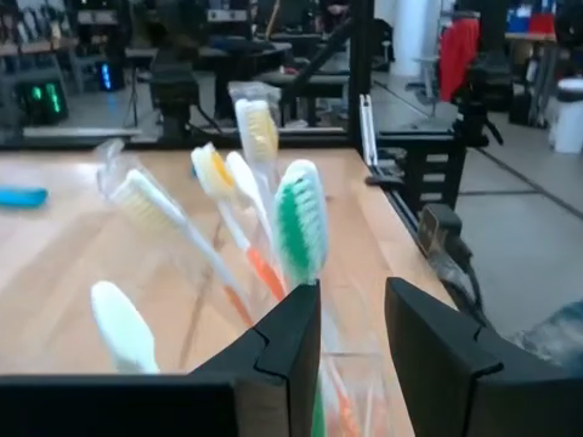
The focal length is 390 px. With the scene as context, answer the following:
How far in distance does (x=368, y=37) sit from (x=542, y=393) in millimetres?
759

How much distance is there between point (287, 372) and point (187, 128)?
796 millimetres

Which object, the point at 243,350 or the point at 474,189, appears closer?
the point at 243,350

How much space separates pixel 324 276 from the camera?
38.9cm

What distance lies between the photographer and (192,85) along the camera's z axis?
75.6cm

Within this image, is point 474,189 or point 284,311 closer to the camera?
point 284,311

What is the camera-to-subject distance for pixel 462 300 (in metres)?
0.349

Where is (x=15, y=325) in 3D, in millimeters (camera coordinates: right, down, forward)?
(-227, 89, 334)

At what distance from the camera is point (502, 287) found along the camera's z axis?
5.594 ft

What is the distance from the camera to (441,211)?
399 millimetres

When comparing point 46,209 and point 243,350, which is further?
point 46,209

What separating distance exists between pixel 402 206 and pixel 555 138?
3.842m

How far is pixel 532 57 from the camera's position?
4.412 meters

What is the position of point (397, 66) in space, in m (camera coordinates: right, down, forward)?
(1.366, -1.954, 4.971)

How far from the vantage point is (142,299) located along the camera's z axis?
1.189ft

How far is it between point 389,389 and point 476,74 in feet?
2.242

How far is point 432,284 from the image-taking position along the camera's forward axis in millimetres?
372
